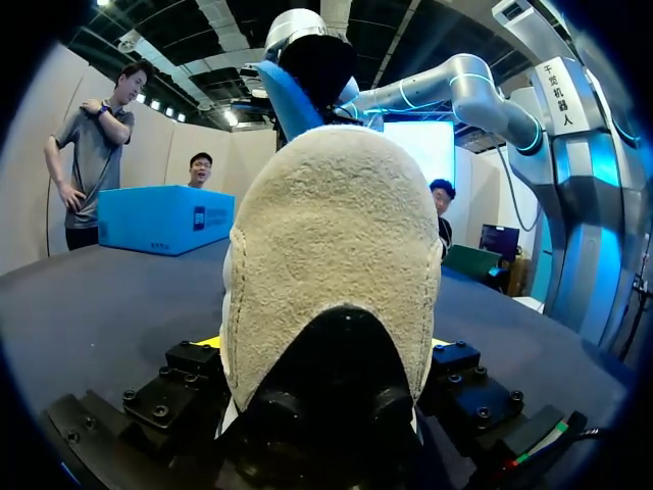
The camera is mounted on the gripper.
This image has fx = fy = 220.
nearer item, the spot at pixel (231, 191) vs the spot at pixel (324, 177) = The spot at pixel (324, 177)
closer to viewer the spot at pixel (466, 138) vs the spot at pixel (458, 147) = The spot at pixel (458, 147)
camera range to the spot at pixel (404, 358) = 0.2 feet
range to the spot at pixel (351, 160) = 0.2 feet
depth to the spot at pixel (386, 75) = 10.6 feet
the spot at pixel (324, 177) to the spot at pixel (404, 358) straight line = 0.2 feet
line length the spot at pixel (466, 138) to the spot at pixel (386, 75) = 6.8 feet
